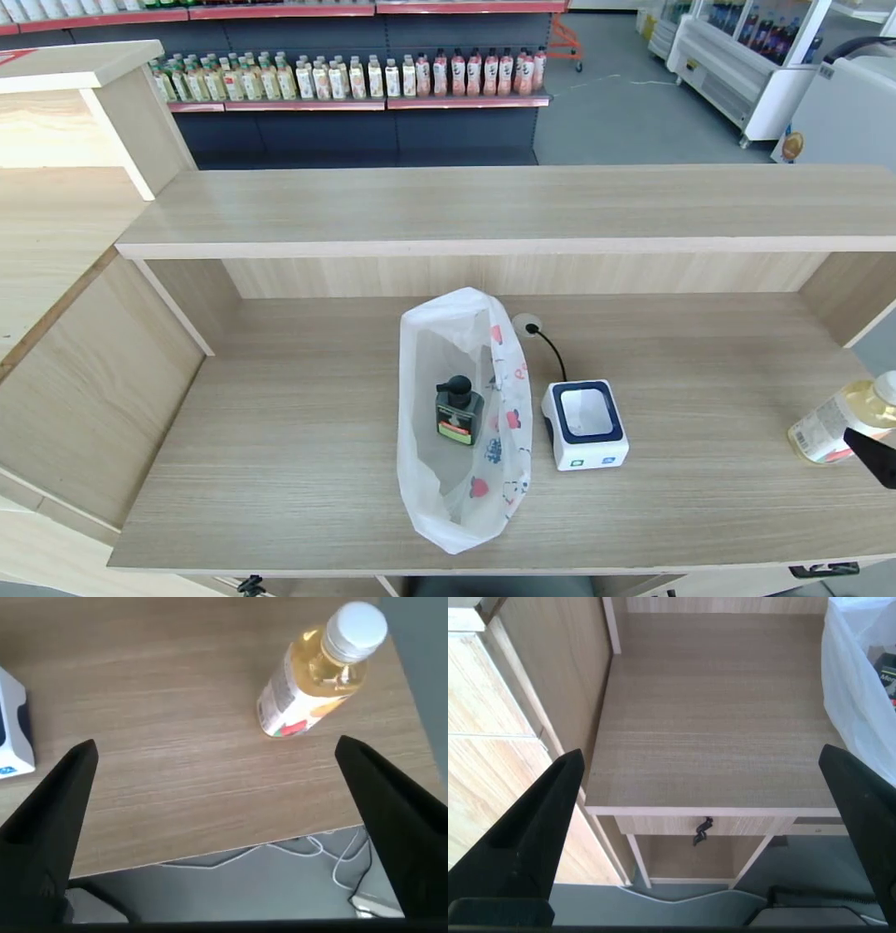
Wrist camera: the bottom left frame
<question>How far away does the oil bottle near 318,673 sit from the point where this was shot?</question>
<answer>Around 24.1 cm</answer>
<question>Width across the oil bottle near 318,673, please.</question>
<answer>Around 6.9 cm</answer>
